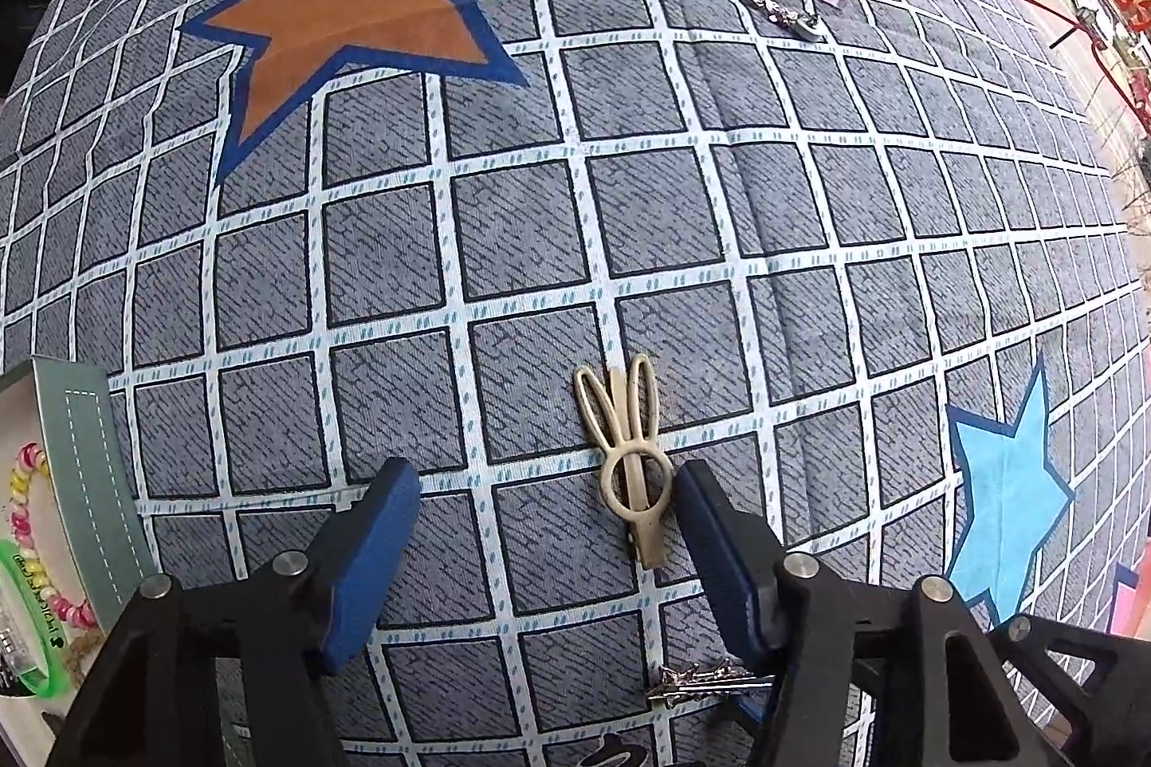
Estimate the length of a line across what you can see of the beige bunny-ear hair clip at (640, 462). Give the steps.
Real size ~ 1.8 cm
Edge pixels: (600, 471), (667, 456)
Apparent size = sqrt((667 - 600)**2 + (471 - 456)**2) = 69 px
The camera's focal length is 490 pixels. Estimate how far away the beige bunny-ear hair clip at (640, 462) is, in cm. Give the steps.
Distance = focal length * real size / apparent size = 490 * 1.8 / 69 = 12.8 cm
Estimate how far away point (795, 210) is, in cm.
13.9
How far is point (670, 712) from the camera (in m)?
0.116
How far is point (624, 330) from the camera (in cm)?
13.2
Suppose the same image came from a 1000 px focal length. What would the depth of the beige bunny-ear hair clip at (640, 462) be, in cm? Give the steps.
Distance = focal length * real size / apparent size = 1000 * 1.8 / 69 = 26.1 cm
